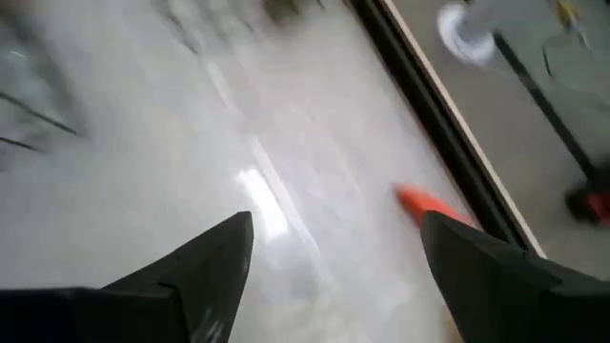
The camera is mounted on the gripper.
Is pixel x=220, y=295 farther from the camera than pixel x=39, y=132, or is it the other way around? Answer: pixel x=39, y=132
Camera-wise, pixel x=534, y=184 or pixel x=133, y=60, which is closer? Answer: pixel x=133, y=60
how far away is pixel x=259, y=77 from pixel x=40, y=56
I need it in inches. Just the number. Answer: 6.7
